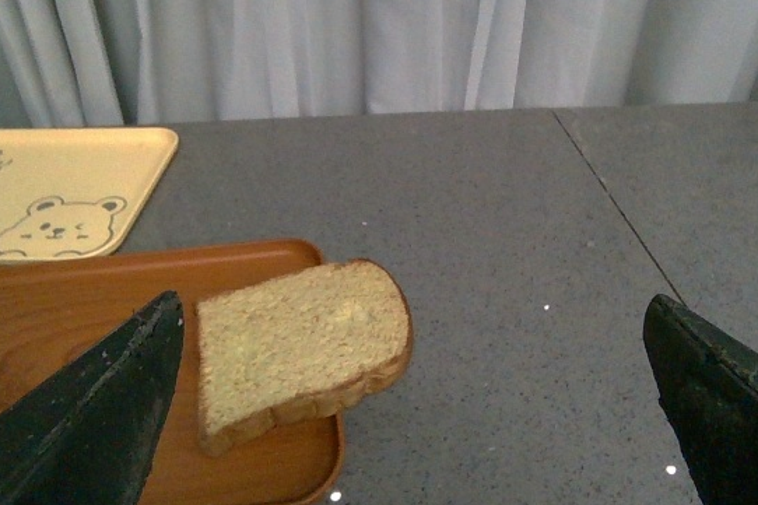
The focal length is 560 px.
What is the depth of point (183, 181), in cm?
57.7
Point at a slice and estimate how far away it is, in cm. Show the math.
Location: (306, 342)
Opposite edges: (200, 380), (407, 309)
Apparent size = sqrt((407 - 200)^2 + (380 - 309)^2) = 219 px
True size ≈ 13.9 cm
Depth = focal length * true size / apparent size = 560 * 13.9 / 219 = 35.5 cm
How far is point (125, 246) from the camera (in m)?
0.493
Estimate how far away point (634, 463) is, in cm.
32.1
